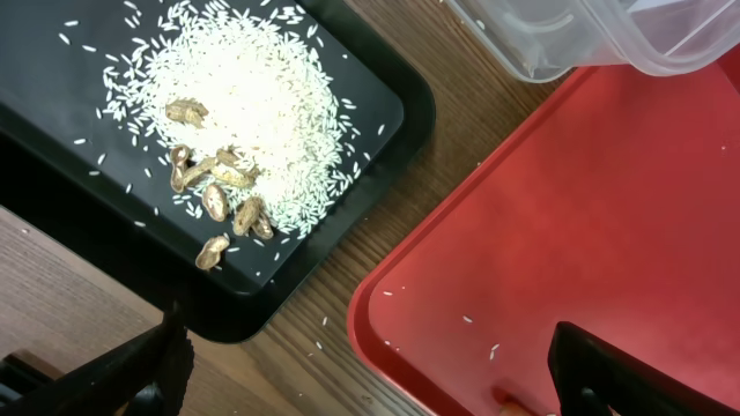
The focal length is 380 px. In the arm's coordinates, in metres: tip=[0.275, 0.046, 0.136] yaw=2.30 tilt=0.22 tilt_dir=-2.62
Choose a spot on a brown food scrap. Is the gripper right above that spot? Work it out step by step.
Brown food scrap: pixel (209, 258)
Spot straight below the gripper: (359, 217)
Error right in the image ≈ -0.095 m
Error up in the image ≈ -0.032 m
Image right, in the arm's axes = (cos(yaw), sin(yaw)) = (cos(2.30), sin(2.30)) = (-0.666, 0.746)
Image up, in the arm's axes = (-sin(yaw), cos(yaw)) = (-0.746, -0.666)
Move = error right * image right + error up * image up = -0.095 * (-0.666, 0.746) + (-0.032) * (-0.746, -0.666) = (0.087, -0.050) m
New position = tip + move = (0.275, 0.046) + (0.087, -0.050) = (0.362, -0.004) m
Length of the move = sqrt(0.087^2 + (-0.050)^2) = 0.100 m
Lined up (within 0.02 m)? 0.100 >= 0.02, so no
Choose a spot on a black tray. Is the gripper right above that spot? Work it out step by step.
Black tray: pixel (81, 208)
Spot straight below the gripper: (359, 217)
Error right in the image ≈ -0.164 m
Error up in the image ≈ 0.003 m
Image right, in the arm's axes = (cos(yaw), sin(yaw)) = (cos(2.30), sin(2.30)) = (-0.666, 0.746)
Image up, in the arm's axes = (-sin(yaw), cos(yaw)) = (-0.746, -0.666)
Move = error right * image right + error up * image up = -0.164 * (-0.666, 0.746) + 0.003 * (-0.746, -0.666) = (0.107, -0.124) m
New position = tip + move = (0.275, 0.046) + (0.107, -0.124) = (0.382, -0.078) m
Length of the move = sqrt(0.107^2 + (-0.124)^2) = 0.164 m
Lined up (within 0.02 m)? 0.164 >= 0.02, so no
